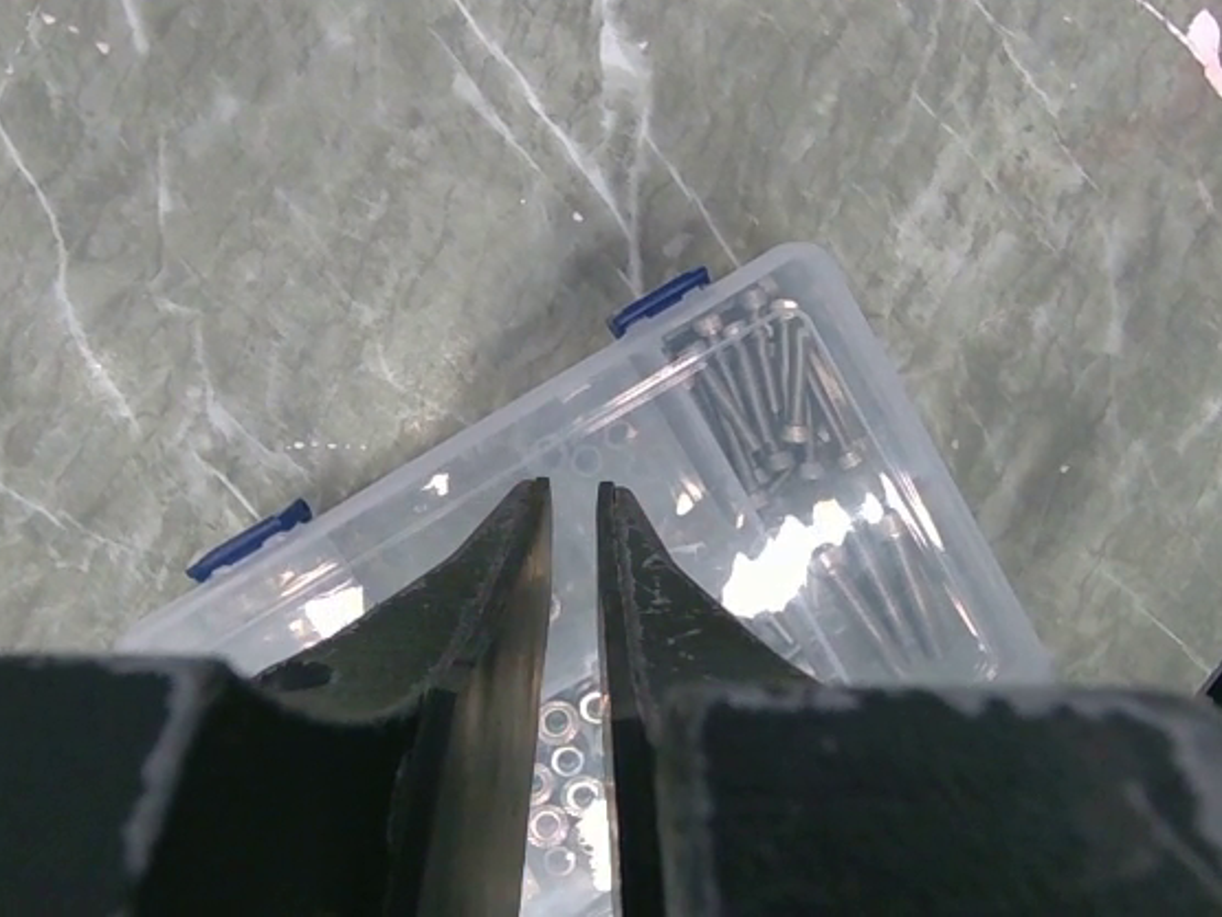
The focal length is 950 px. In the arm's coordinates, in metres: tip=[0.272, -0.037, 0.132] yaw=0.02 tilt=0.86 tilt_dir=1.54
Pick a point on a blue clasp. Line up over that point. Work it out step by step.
Blue clasp: at (695, 278)
Going straight down, the gripper lands at: (565, 448)
Error right in the image ≈ 0.034 m
Error up in the image ≈ 0.045 m
Image right, in the arm's axes = (cos(yaw), sin(yaw)) = (cos(0.02), sin(0.02)) = (1.000, 0.020)
Image up, in the arm's axes = (-sin(yaw), cos(yaw)) = (-0.020, 1.000)
Move = error right * image right + error up * image up = 0.034 * (1.000, 0.020) + 0.045 * (-0.020, 1.000) = (0.033, 0.046) m
New position = tip + move = (0.272, -0.037) + (0.033, 0.046) = (0.305, 0.009) m
Length of the move = sqrt(0.033^2 + 0.046^2) = 0.057 m
Lined up already (within 0.02 m)? 0.057 >= 0.02, so no
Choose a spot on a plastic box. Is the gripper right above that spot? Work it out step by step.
Plastic box: at (741, 412)
Going straight down, the gripper lands at: (565, 448)
Error right in the image ≈ 0.048 m
Error up in the image ≈ 0.010 m
Image right, in the arm's axes = (cos(yaw), sin(yaw)) = (cos(0.02), sin(0.02)) = (1.000, 0.020)
Image up, in the arm's axes = (-sin(yaw), cos(yaw)) = (-0.020, 1.000)
Move = error right * image right + error up * image up = 0.048 * (1.000, 0.020) + 0.010 * (-0.020, 1.000) = (0.048, 0.011) m
New position = tip + move = (0.272, -0.037) + (0.048, 0.011) = (0.320, -0.026) m
Length of the move = sqrt(0.048^2 + 0.011^2) = 0.049 m
Lined up (within 0.02 m)? 0.049 >= 0.02, so no
